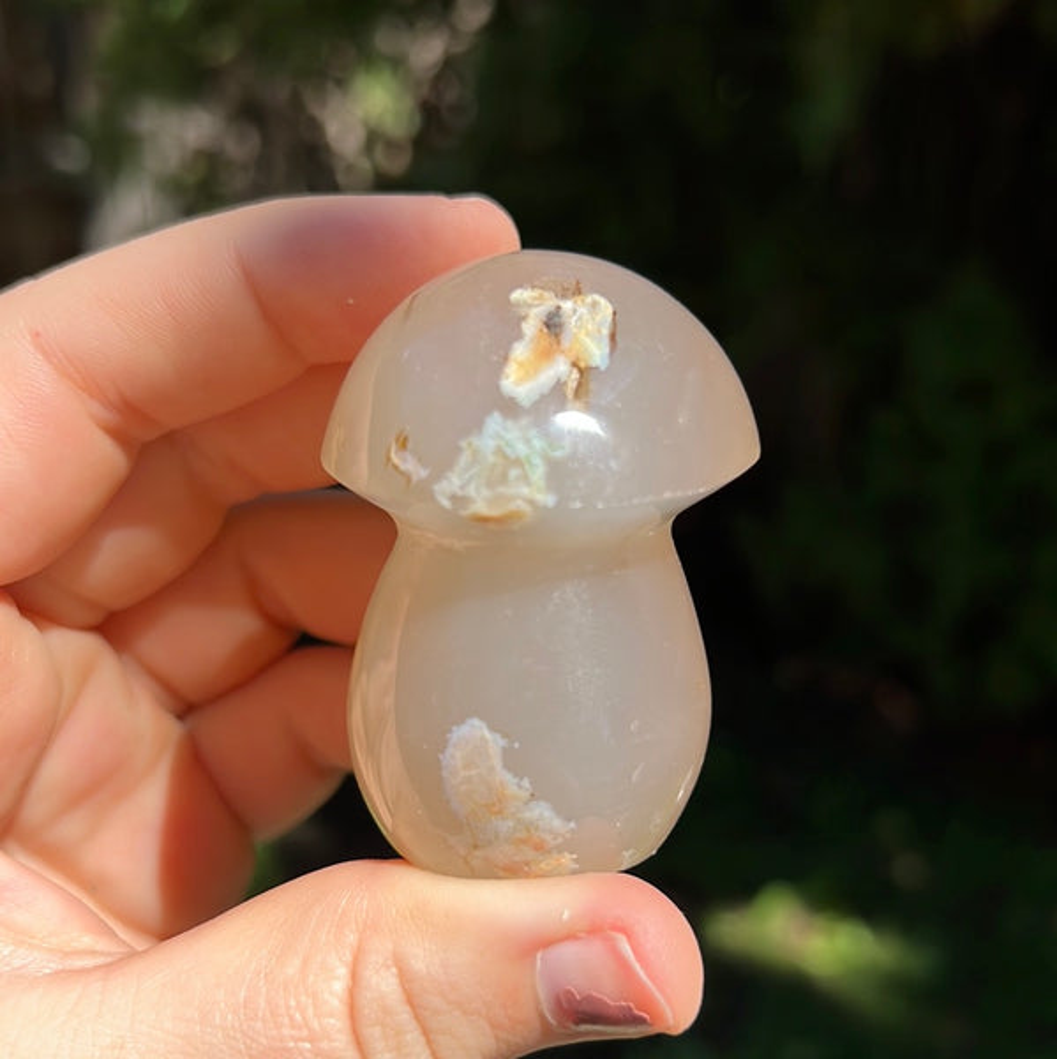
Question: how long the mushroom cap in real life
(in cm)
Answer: I'd put the mushroom cap at 3.8 cm.

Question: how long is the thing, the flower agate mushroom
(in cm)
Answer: I make the flower agate mushroom about 5.8 cm.

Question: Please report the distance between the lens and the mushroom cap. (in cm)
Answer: That's 16.6 cm.

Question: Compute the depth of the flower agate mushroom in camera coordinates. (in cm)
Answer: It's roughly 17.2 cm from the lens.

